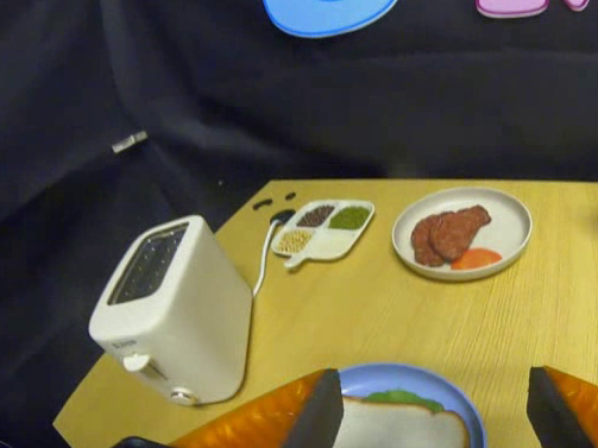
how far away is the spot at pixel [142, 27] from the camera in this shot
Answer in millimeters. 924
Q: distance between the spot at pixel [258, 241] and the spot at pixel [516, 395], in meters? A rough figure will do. 0.54
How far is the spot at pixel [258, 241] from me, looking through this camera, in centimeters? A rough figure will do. 73
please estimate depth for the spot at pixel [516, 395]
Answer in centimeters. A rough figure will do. 30
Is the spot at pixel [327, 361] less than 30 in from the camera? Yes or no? yes
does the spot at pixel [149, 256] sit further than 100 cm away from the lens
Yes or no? no
